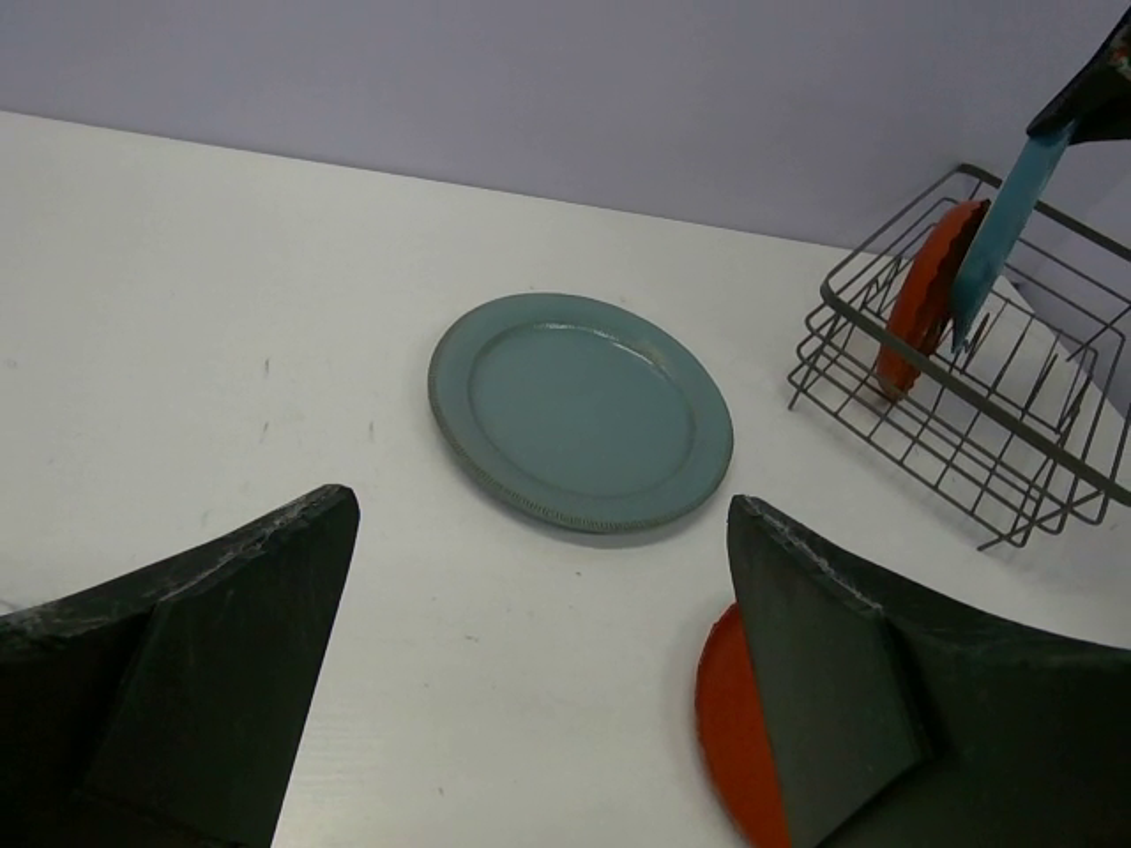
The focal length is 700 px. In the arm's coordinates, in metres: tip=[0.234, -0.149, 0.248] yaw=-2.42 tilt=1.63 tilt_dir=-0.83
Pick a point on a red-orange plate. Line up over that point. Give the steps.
Red-orange plate: pixel (721, 734)
Spot straight below the gripper: (406, 805)
Gap right in the image ≈ 0.158 m
Gap up in the image ≈ 0.045 m
Image right, in the arm's axes = (cos(yaw), sin(yaw)) = (cos(-2.42), sin(-2.42)) = (-0.751, -0.661)
Image up, in the arm's axes = (-sin(yaw), cos(yaw)) = (0.661, -0.751)
Move = gap right × image right + gap up × image up = 0.158 × (-0.751, -0.661) + 0.045 × (0.661, -0.751) = (-0.089, -0.138) m
New position = tip + move = (0.234, -0.149) + (-0.089, -0.138) = (0.145, -0.287) m
Length of the move = √((-0.089)² + (-0.138)²) = 0.164 m
Lined up already (within 0.02 m)? 0.164 ≥ 0.02, so no
